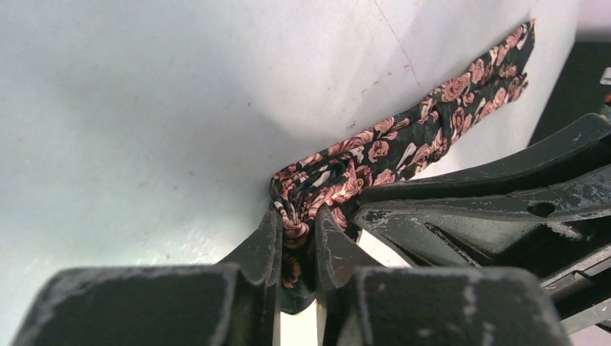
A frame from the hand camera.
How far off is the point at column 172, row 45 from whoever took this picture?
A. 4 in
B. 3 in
A
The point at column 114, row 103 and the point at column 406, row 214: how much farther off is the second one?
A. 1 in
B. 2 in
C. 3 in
B
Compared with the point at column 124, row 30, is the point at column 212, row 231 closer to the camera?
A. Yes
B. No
B
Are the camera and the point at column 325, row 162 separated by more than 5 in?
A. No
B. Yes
B
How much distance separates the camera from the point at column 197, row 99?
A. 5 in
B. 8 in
A
